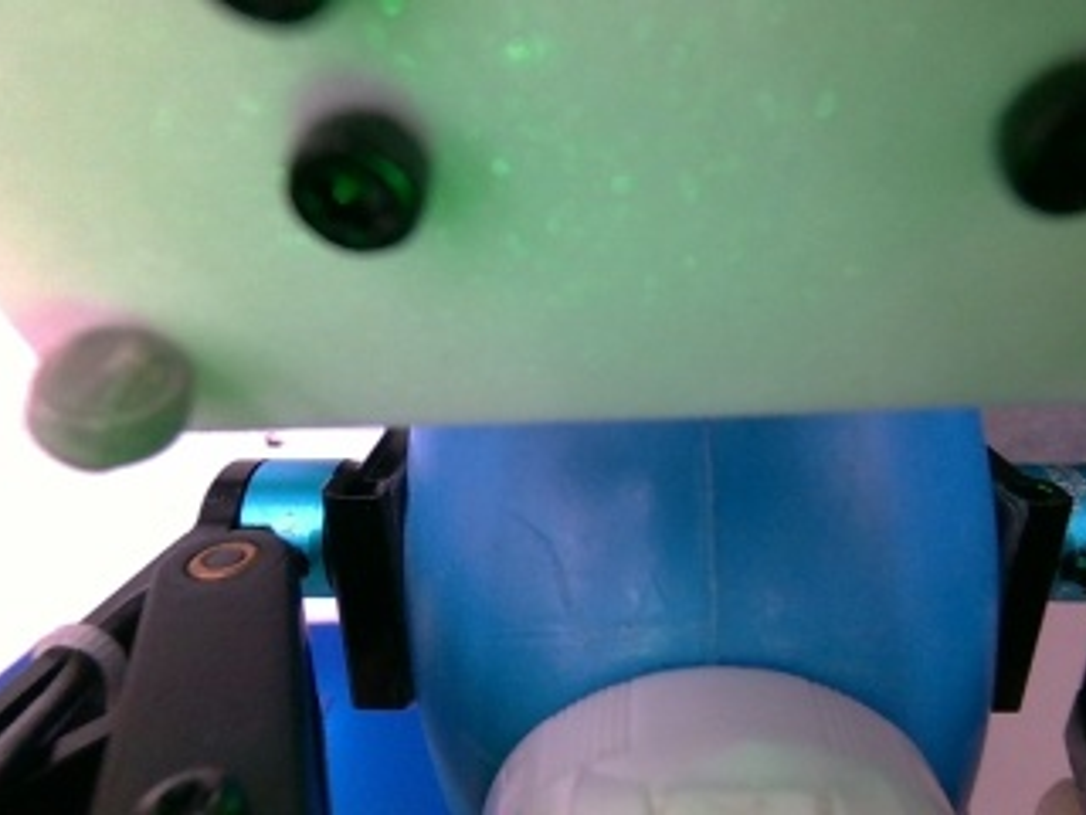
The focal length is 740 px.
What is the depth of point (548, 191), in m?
0.04
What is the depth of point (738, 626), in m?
0.07
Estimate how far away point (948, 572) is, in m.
0.07
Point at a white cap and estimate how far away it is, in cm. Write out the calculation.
Position in the image: (700, 738)
Endpoints: (524, 741), (911, 741)
Span in pixels = 911 - 524 = 387 px
Physical span ≈ 3.3 cm
Depth = focal length · physical span / span in pixels = 740 · 3.3 / 387 = 6.3 cm
